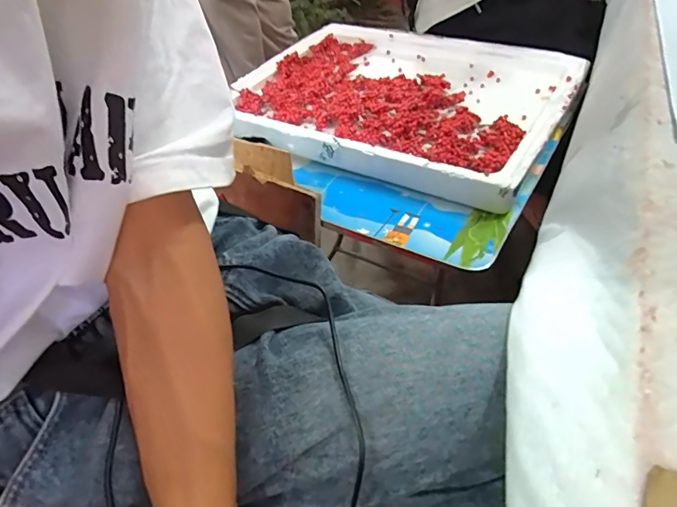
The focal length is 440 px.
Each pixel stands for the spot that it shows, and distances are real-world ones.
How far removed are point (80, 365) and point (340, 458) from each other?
198 millimetres

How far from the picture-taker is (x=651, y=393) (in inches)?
7.71

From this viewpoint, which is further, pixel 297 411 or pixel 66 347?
pixel 66 347

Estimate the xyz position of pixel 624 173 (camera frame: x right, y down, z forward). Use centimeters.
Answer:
(22.2, -6.2, 34.0)

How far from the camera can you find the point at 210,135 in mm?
286

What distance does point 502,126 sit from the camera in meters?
0.71

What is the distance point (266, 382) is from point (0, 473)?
0.627ft

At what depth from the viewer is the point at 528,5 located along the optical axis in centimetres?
98.7

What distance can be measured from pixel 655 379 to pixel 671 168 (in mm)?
191

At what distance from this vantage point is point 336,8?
2227mm

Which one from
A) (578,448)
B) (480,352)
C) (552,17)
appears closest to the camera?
(578,448)

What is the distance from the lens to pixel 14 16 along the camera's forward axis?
178 mm

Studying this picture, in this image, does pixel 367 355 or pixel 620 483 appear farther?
pixel 367 355

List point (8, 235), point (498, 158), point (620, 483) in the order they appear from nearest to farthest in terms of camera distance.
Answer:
point (620, 483) < point (8, 235) < point (498, 158)

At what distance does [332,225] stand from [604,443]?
0.48 metres

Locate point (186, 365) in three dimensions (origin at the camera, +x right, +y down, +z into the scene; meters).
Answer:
(-0.094, 0.069, 0.270)

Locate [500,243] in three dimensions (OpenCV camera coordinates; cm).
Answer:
(21.7, -1.4, 58.5)

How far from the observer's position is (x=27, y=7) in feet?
0.59

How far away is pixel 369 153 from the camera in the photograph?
2.213ft

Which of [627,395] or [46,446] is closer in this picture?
[627,395]

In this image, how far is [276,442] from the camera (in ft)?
0.97

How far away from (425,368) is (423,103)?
0.59m

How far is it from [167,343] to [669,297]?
0.29 metres
